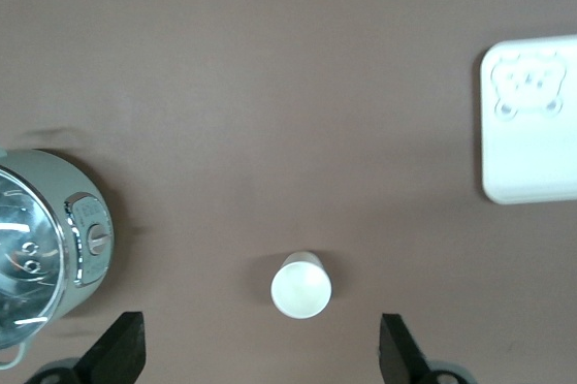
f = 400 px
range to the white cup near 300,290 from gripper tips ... 36.3 centimetres
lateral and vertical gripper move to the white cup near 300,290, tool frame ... 2.7 centimetres right / 10.6 centimetres down
